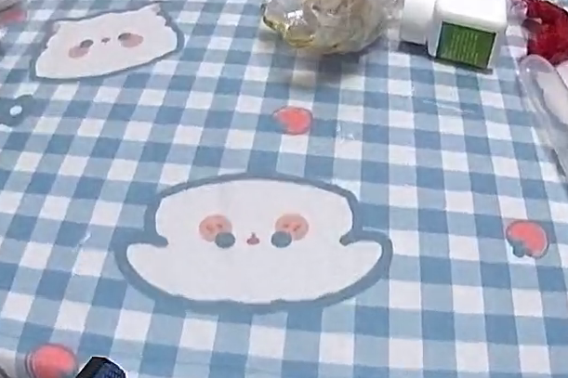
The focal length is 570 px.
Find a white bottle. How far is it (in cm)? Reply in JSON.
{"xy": [460, 27], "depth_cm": 34.6}
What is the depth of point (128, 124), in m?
0.305
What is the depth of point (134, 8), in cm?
37.9
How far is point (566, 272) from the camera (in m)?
0.275
